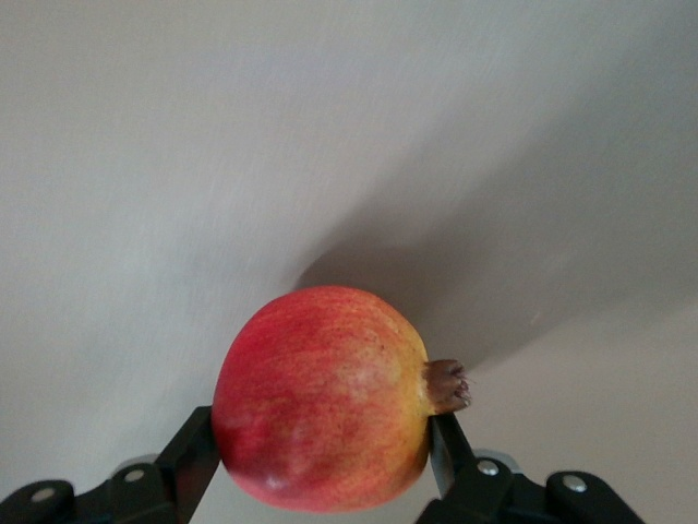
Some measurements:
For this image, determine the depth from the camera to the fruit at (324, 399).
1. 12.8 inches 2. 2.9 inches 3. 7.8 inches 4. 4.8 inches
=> 4
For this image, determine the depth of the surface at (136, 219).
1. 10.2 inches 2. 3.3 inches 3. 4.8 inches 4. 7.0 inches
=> 4
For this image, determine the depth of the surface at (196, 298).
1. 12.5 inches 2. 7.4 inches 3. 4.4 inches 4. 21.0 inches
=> 2
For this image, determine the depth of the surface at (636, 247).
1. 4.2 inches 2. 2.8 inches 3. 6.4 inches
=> 3
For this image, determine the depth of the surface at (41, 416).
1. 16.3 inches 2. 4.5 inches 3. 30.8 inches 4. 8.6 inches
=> 4
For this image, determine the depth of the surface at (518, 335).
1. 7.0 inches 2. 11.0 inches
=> 1
